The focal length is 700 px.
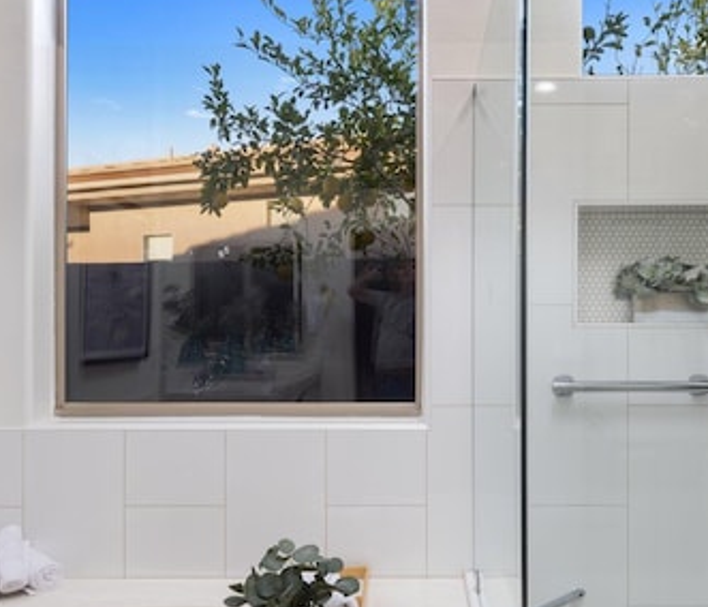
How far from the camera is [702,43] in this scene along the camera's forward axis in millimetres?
1757

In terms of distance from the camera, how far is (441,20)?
6.45ft

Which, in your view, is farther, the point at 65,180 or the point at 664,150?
the point at 65,180

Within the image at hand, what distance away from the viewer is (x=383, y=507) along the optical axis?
1854 mm

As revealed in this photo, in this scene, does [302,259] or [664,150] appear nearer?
[664,150]

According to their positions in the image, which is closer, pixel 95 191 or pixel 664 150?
pixel 664 150

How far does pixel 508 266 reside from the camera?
1347mm

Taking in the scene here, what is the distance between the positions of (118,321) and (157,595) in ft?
2.56

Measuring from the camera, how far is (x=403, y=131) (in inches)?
81.6

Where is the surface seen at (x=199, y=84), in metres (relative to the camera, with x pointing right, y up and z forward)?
(-0.43, 0.61, 2.17)

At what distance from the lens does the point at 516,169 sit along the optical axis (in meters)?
1.26

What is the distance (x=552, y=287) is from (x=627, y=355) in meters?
0.33

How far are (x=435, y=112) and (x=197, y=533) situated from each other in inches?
51.2

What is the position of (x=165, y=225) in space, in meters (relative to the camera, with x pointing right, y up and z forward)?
(-0.53, 0.21, 2.14)

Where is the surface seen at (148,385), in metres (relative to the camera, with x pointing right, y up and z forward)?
(-0.58, -0.25, 2.08)

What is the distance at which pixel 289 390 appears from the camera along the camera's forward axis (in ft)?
6.68

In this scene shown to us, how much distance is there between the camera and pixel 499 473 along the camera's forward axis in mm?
1411

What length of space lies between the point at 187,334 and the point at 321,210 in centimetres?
52

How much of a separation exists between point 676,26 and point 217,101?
1.25 metres

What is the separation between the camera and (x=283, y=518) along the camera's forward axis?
6.18 ft

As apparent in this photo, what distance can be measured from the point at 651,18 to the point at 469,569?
58.8 inches
